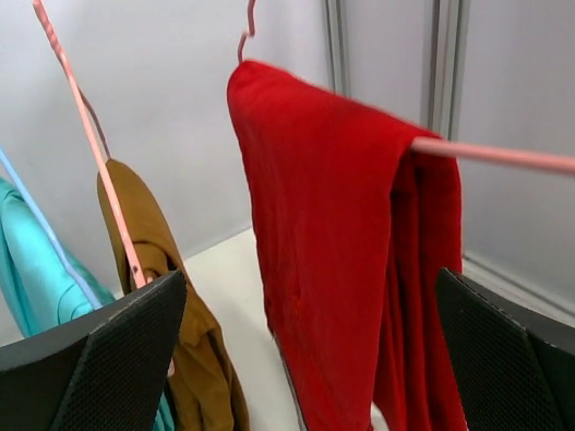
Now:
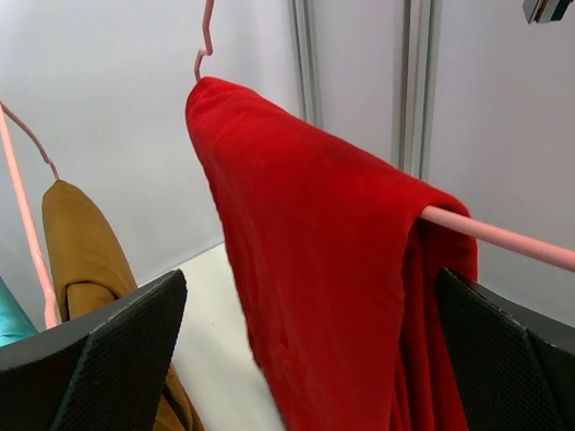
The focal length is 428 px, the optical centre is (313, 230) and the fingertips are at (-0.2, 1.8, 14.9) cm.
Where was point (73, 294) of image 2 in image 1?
[134, 251]
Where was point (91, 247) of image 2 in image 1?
[143, 214]
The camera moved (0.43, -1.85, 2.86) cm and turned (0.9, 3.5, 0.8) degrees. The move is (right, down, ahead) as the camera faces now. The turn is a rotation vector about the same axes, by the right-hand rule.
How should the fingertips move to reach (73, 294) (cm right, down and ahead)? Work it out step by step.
Match in image 1: (134, 251)
Lens distortion: small
With the camera's turn undone = (134, 251) rotated by (-0.9, -3.5, -0.8) degrees = (103, 261)
Disparity in y = 261 - 294 = -33 px
Pixels from centre = 261 - 230 = 31 px
Depth = (focal length · move down - pixels from centre · move ahead) / disparity = (428 · (-1.85) - 31 · 2.86) / (-33) = (-791.8 - 88.66) / (-33) = -880.46 / (-33) = 26.7 cm
Right of the camera ≈ -15.2 cm
Down from the camera ≈ 4.0 cm
Offset = (right, down, depth) - fingertips = (-15.2, 4.0, 26.7) - (-0.2, 1.8, 14.9) = (-15.0, 2.2, 11.8) cm
Would the fingertips close on that exact spot? no
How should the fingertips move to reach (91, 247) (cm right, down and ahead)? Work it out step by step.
Match in image 1: (143, 214)
Lens distortion: small
With the camera's turn undone = (143, 214) rotated by (-0.9, -3.5, -0.8) degrees = (112, 223)
Disparity in y = 223 - 247 = -24 px
Pixels from centre = 223 - 230 = -7 px
Depth = (focal length · move down - pixels from centre · move ahead) / disparity = (428 · (-1.85) - (-7) · 2.86) / (-24) = (-791.8 - (-20.02)) / (-24) = -771.78 / (-24) = 32.2 cm
Right of the camera ≈ -16.9 cm
Down from the camera ≈ 1.3 cm
Offset = (right, down, depth) - fingertips = (-16.9, 1.3, 32.2) - (-0.2, 1.8, 14.9) = (-16.7, -0.5, 17.3) cm
Would the fingertips close on that exact spot? no
